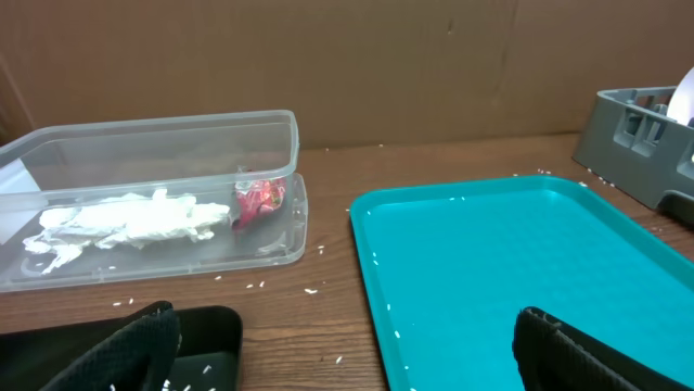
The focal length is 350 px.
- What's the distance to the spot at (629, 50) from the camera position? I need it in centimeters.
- The range from the camera to the spot at (629, 50) is 57.2 centimeters.
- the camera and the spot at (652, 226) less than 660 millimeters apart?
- Yes
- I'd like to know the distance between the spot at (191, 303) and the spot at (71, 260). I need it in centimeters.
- The direct distance between the spot at (191, 303) and the spot at (71, 260) works out to 14.1 centimeters.
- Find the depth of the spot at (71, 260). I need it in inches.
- Measured from the camera, the spot at (71, 260) is 13.7 inches away.
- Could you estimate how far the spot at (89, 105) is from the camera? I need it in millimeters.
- Looking through the camera, the spot at (89, 105) is about 586 millimeters away.
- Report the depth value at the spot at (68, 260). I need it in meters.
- The estimated depth of the spot at (68, 260) from the camera is 0.348 meters.
